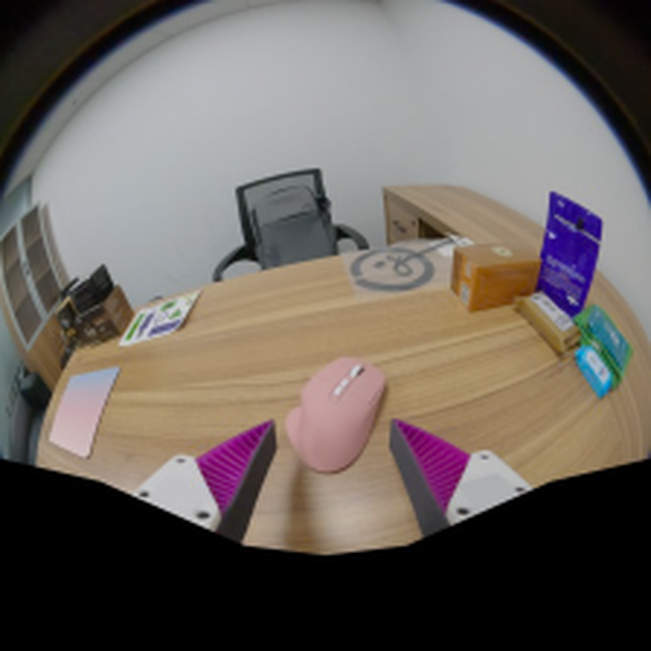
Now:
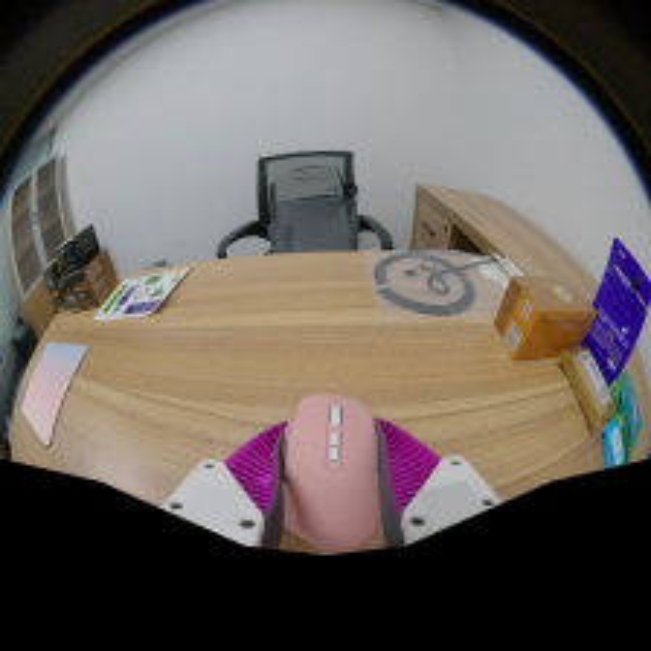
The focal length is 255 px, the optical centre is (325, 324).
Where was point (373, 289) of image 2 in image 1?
[351, 281]
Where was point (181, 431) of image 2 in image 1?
[222, 402]
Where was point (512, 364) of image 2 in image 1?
[470, 314]
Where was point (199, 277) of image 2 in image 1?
[210, 296]
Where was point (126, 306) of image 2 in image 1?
[149, 329]
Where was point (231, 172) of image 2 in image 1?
[211, 204]
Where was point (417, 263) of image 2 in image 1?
[384, 255]
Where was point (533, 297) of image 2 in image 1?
[470, 258]
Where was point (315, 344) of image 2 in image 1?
[313, 325]
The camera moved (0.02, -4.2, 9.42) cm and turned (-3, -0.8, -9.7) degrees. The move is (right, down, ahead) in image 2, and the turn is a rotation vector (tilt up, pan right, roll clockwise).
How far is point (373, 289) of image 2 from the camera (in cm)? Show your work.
In image 1: (351, 281)
Lens distortion: small
With the camera's turn undone = (351, 281) rotated by (3, 0.8, 9.7) degrees = (363, 272)
Parallax in y = 272 − 289 = -17 px
Pixels from centre = 272 − 324 = -52 px
Depth = (focal length × move down − pixels from centre × move ahead) ÷ parallax = (255 × (-4.2) − (-52) × 9.42) ÷ (-17) = (-1071 − (-489.84)) ÷ (-17) = -581.16 ÷ (-17) = 34.2 cm
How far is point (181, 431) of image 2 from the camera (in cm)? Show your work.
In image 1: (222, 402)
Lens distortion: too large to triangulate
Estimated depth ≈ 19.4 cm
